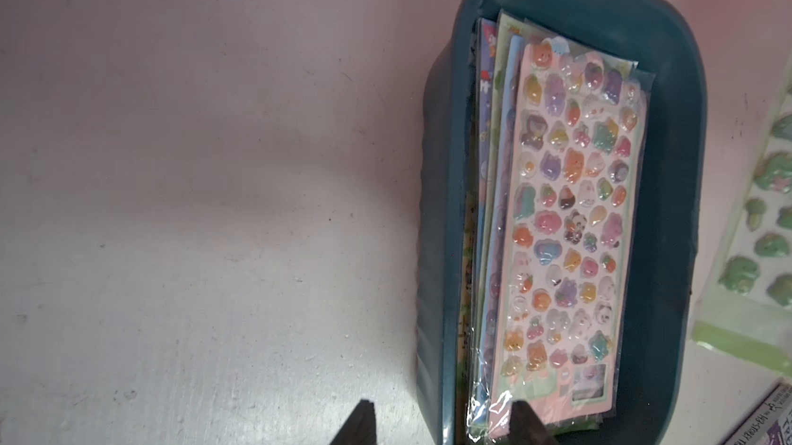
1. Along the hand's own axes, what displacement gets it to the stickers at pixel (564, 219) (cm)? Just the number. Positive means right and up and forward.
(7.2, 1.7, 10.6)
